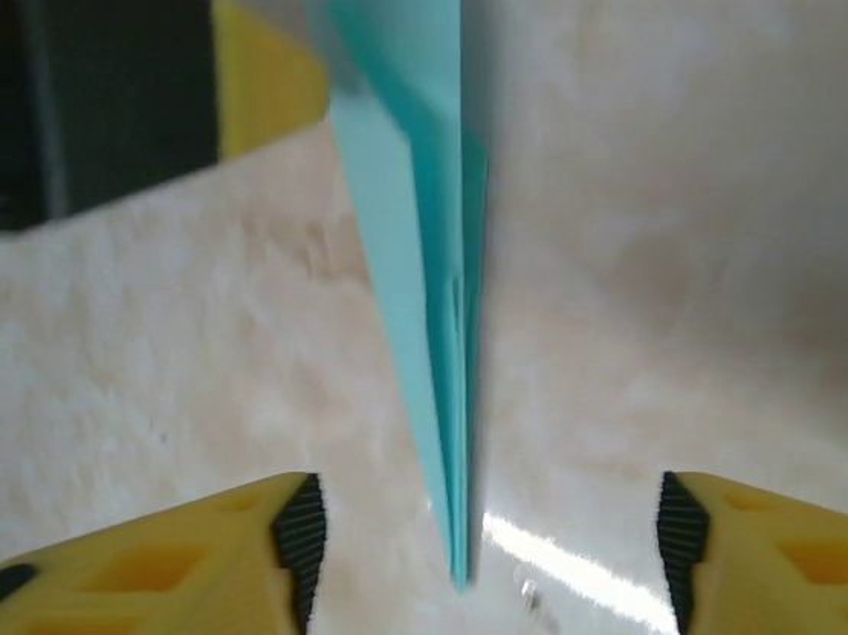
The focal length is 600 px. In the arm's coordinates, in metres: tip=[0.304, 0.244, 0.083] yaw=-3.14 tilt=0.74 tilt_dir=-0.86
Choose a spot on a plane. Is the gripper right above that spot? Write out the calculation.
Plane: pixel (420, 208)
Spot straight below the gripper: (637, 431)
Gap right in the image ≈ -0.066 m
Gap up in the image ≈ 0.064 m
Image right, in the arm's axes = (cos(yaw), sin(yaw)) = (cos(-3.14), sin(-3.14)) = (-1.000, -0.002)
Image up, in the arm's axes = (-sin(yaw), cos(yaw)) = (0.002, -1.000)
Move = gap right × image right + gap up × image up = -0.066 × (-1.000, -0.002) + 0.064 × (0.002, -1.000) = (0.066, -0.064) m
Target = tip + move = (0.304, 0.244) + (0.066, -0.064) = (0.370, 0.180) m
Length of the move = √(0.066² + (-0.064)²) = 0.092 m
Lined up (within 0.02 m)? 0.092 ≥ 0.02, so no
